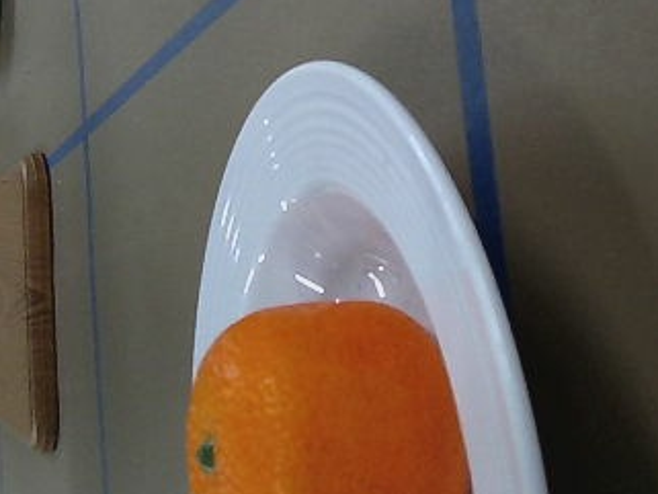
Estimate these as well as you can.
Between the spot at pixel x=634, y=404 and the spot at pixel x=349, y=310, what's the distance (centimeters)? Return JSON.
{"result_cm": 6.2}
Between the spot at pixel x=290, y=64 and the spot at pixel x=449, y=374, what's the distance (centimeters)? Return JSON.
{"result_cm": 17.6}
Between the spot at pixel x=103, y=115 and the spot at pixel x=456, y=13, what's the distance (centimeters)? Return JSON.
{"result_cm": 36.0}
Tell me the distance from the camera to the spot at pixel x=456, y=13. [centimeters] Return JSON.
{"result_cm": 23.5}
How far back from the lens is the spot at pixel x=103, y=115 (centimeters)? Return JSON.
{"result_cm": 55.6}
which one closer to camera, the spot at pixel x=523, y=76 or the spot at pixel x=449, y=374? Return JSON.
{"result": "spot at pixel x=449, y=374"}
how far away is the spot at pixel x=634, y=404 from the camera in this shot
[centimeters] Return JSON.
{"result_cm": 18.9}
